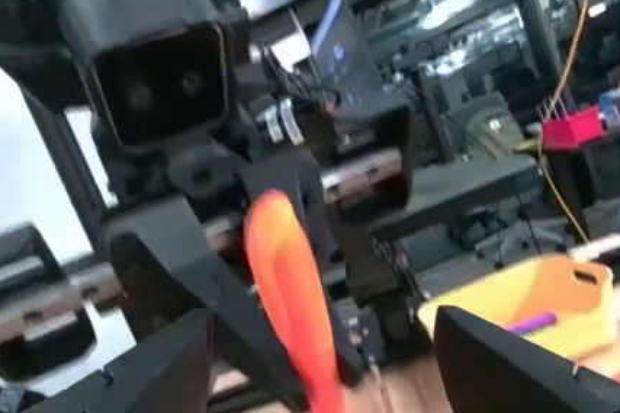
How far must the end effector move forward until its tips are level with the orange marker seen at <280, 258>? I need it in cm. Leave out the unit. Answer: 1.3
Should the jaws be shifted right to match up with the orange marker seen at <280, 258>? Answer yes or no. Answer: No.
